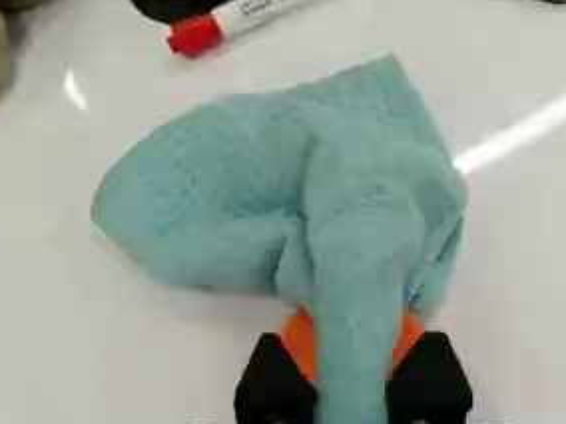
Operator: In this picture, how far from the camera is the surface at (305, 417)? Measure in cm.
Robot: 11.9 centimeters
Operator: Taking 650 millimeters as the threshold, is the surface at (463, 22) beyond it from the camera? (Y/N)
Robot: N
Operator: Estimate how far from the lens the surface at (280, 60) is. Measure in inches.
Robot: 11.0 inches
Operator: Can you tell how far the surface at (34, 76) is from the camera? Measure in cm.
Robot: 29.6 centimeters
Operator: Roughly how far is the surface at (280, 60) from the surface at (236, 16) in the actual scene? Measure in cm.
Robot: 3.4 centimeters
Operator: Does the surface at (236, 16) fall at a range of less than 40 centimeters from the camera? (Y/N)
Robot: Y
